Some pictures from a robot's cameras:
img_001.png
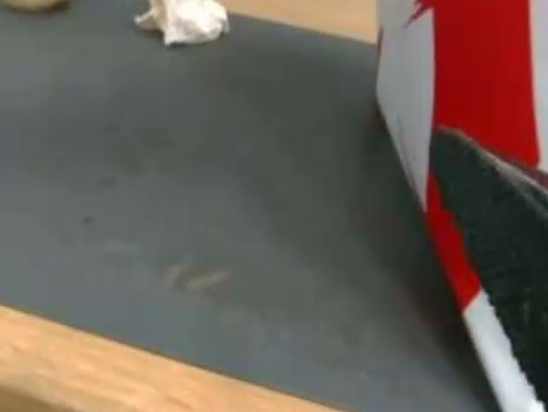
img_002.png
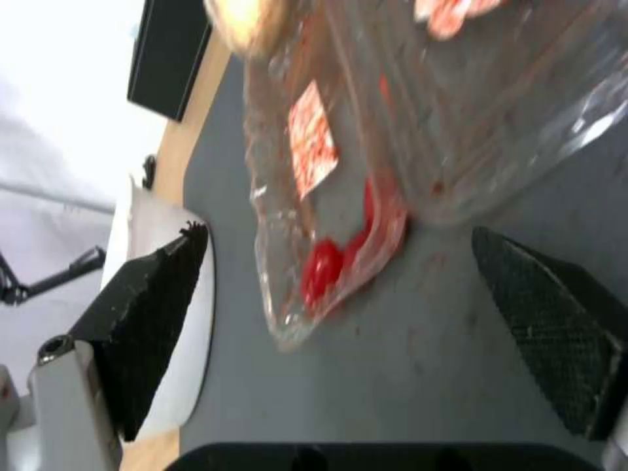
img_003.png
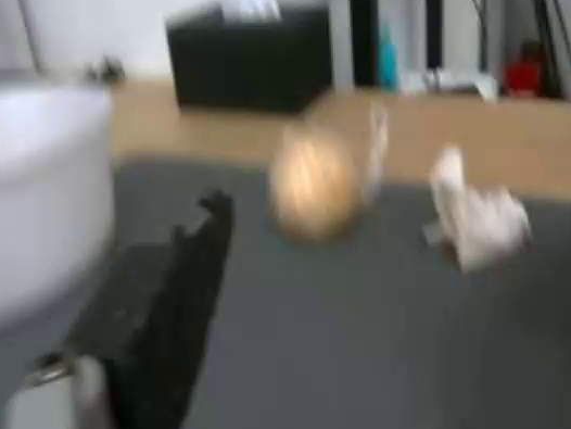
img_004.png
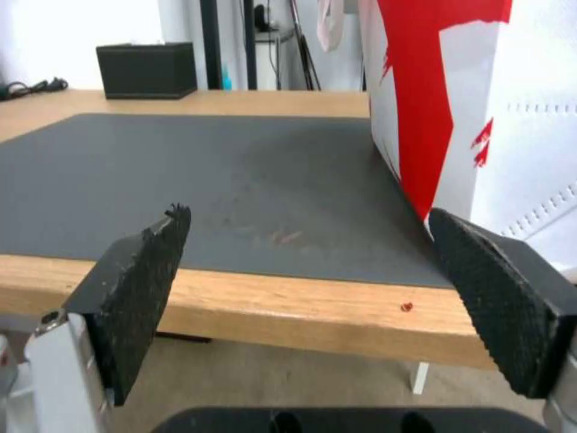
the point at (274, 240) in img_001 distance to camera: 33 centimetres
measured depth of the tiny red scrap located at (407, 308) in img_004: 22 centimetres
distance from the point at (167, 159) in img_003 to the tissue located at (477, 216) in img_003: 40 centimetres
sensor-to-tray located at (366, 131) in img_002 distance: 19 centimetres
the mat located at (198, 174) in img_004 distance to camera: 38 centimetres
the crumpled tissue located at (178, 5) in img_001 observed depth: 48 centimetres
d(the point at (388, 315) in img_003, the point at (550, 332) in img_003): 11 centimetres
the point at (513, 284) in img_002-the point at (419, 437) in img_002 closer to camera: the point at (513, 284) in img_002
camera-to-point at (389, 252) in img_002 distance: 16 centimetres
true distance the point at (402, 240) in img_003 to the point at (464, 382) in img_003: 14 centimetres
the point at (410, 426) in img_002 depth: 15 centimetres
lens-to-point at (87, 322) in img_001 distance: 26 centimetres
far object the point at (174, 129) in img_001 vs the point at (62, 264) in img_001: the point at (174, 129) in img_001
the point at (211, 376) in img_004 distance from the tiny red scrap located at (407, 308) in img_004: 103 centimetres
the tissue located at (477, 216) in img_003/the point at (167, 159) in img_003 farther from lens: the point at (167, 159) in img_003
